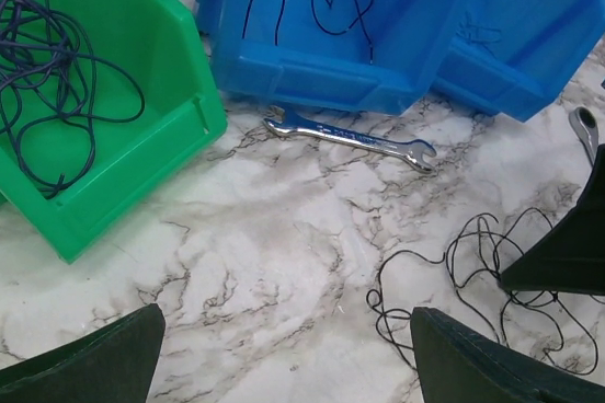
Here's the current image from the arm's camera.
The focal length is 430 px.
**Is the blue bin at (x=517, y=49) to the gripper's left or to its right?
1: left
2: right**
2

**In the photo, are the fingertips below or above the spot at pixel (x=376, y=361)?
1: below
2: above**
2

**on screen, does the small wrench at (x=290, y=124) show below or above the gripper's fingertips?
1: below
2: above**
2

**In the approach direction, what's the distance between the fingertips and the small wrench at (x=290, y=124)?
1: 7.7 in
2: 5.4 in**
1

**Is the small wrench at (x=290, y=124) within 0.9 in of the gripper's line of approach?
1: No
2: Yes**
1

